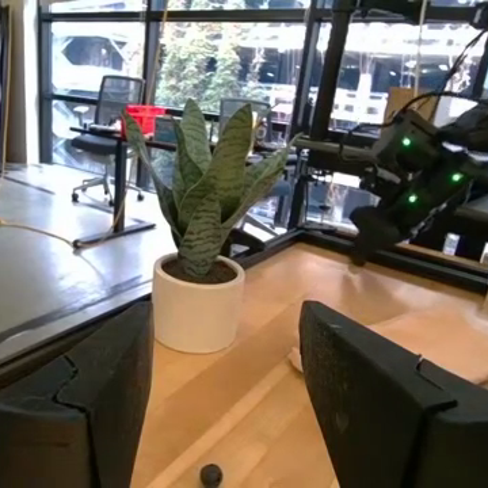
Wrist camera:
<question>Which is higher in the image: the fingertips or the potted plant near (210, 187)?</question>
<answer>the potted plant near (210, 187)</answer>
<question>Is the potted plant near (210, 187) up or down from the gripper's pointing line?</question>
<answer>down</answer>
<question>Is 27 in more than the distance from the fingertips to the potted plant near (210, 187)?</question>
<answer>yep</answer>
